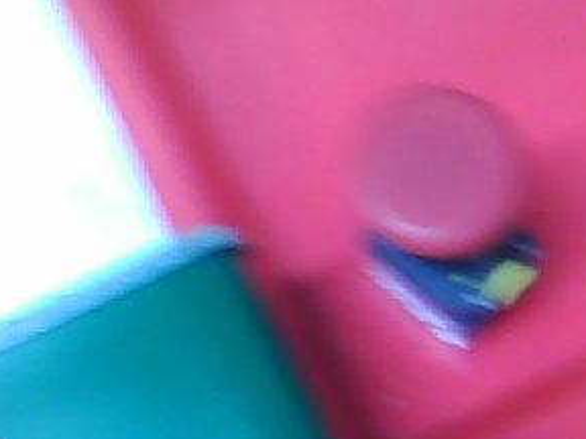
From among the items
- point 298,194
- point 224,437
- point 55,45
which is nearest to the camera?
point 224,437

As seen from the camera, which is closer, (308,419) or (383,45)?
(308,419)

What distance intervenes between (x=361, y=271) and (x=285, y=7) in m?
0.09

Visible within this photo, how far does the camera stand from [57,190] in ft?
1.04

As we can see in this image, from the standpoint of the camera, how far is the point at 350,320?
28.8cm

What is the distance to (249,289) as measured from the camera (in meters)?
0.23

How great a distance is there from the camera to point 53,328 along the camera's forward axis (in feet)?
0.73

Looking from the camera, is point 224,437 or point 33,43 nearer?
point 224,437

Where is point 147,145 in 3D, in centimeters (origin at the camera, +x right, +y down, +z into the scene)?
(-4.1, -2.1, 28.2)

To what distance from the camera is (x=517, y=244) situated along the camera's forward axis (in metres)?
0.25

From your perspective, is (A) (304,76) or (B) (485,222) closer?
(B) (485,222)

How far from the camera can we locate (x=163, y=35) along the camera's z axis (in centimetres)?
32.6

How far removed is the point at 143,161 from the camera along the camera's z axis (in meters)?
0.28

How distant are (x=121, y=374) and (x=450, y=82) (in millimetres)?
149

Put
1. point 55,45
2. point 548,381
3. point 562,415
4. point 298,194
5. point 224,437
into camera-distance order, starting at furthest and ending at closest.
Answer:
point 55,45 > point 298,194 > point 548,381 > point 562,415 > point 224,437

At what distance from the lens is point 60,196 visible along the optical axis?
0.32 meters

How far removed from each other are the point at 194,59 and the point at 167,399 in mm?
142

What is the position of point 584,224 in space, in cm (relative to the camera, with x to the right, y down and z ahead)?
(8.4, 0.1, 28.8)

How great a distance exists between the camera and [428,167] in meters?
0.22

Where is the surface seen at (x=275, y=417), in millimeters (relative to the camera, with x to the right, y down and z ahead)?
(-4, 42, 212)

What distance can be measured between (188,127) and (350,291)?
7.0 cm

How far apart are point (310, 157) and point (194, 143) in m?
0.04

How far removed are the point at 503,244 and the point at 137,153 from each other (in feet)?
0.35
